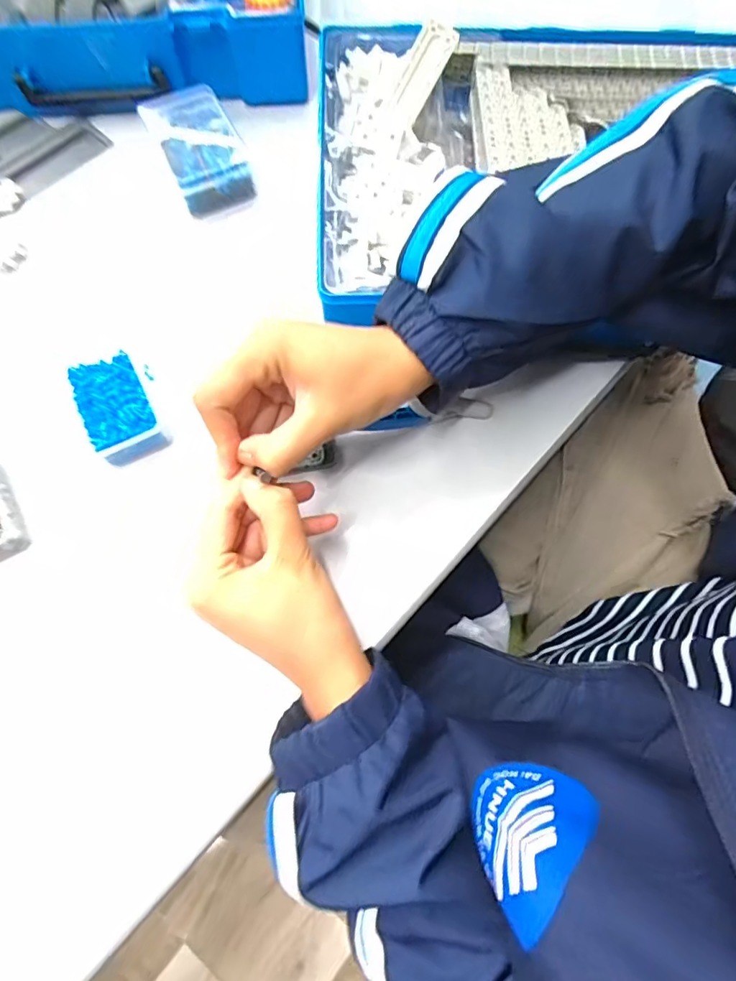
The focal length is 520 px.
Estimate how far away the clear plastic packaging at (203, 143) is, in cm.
43.5
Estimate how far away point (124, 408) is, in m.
0.347
